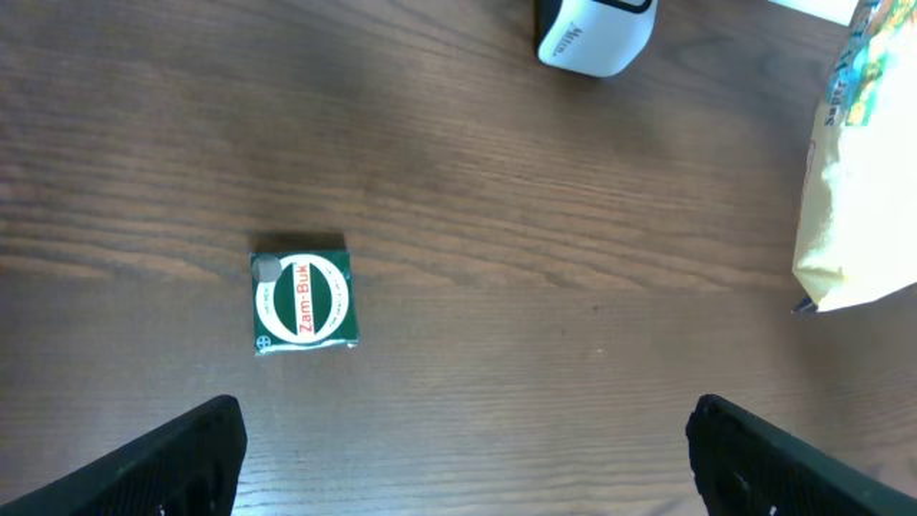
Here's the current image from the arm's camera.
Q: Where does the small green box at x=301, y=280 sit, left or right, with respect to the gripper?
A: I'd say left.
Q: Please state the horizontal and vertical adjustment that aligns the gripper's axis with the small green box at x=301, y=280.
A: Go 10.2 centimeters left and 7.0 centimeters down.
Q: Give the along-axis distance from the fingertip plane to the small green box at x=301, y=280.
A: Approximately 18.8 centimeters.
